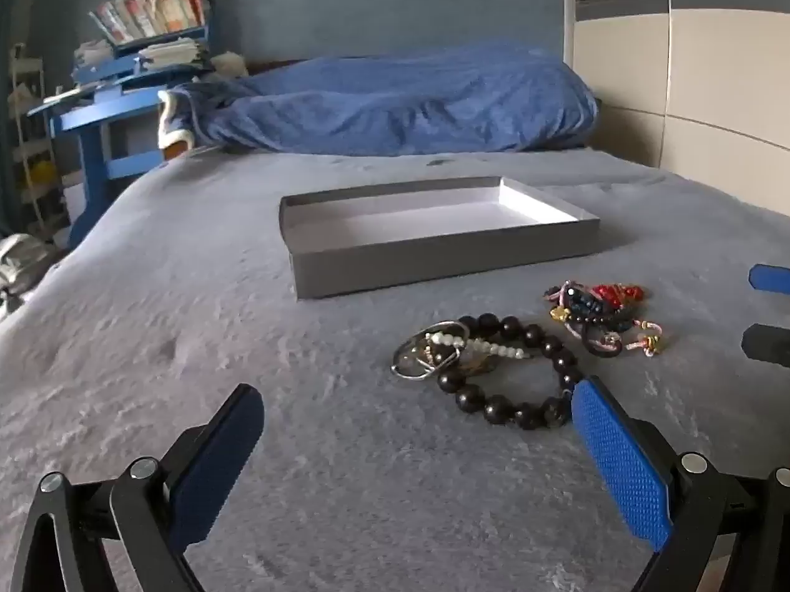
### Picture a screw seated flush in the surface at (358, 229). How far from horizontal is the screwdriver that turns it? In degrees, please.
88

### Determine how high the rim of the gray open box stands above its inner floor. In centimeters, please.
3.3

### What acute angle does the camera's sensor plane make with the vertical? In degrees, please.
29

